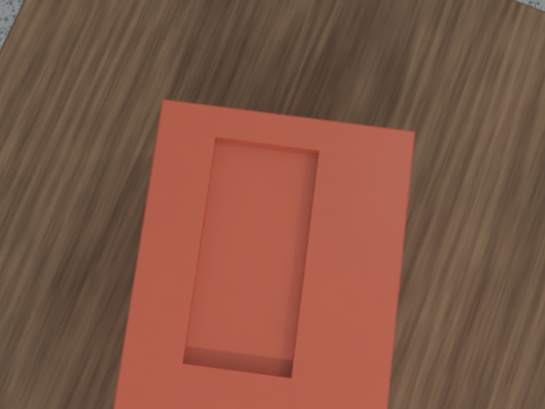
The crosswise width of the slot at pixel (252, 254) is 3 centimeters.
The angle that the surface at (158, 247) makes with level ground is 0°.
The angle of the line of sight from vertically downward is 9°.
